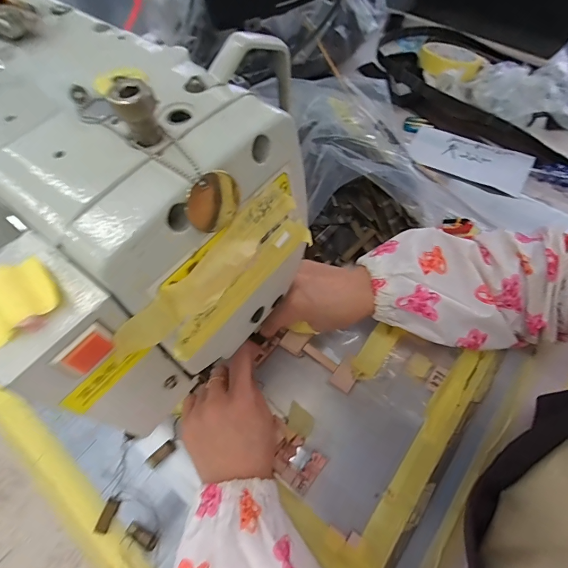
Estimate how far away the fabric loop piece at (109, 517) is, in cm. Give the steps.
Edges: (116, 496), (98, 534)
True size ≈ 3.5 cm
Size in pixels = sqrt((116 - 98)^2 + (534 - 496)^2) = 42 px
Focal length ≈ 350 px
Depth = focal length * true size / size in pixels = 350 * 3.5 / 42 = 29.2 cm
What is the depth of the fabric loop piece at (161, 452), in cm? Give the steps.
Edges: (148, 465), (175, 441)
True size ≈ 3.2 cm
Size in pixels = sqrt((175 - 148)^2 + (465 - 441)^2) = 36 px
Depth = focal length * true size / size in pixels = 350 * 3.2 / 36 = 31.1 cm
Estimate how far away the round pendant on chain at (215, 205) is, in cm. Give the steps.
Edges: (212, 171), (212, 232)
True size ≈ 2.5 cm
Size in pixels = 232 - 171 = 61 px
Depth = focal length * true size / size in pixels = 350 * 2.5 / 61 = 14.3 cm
